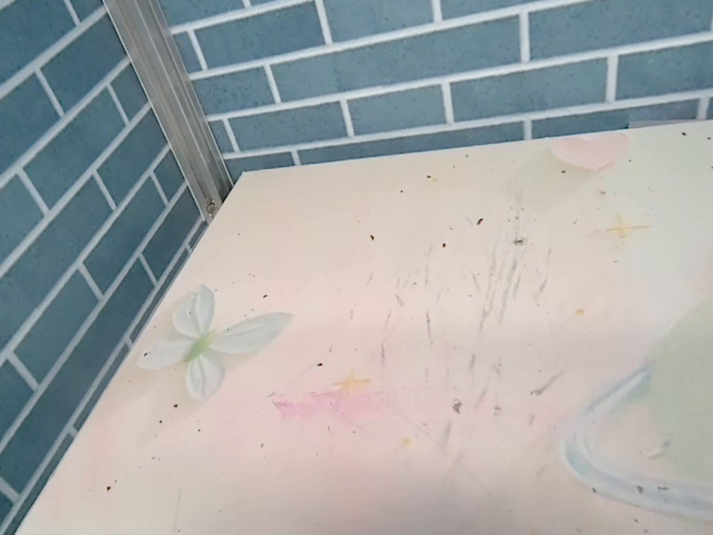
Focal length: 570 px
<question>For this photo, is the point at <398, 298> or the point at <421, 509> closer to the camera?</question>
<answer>point at <421, 509></answer>
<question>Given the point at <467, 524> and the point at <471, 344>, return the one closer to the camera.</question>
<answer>point at <467, 524></answer>
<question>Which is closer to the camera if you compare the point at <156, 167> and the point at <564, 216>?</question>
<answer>point at <564, 216></answer>
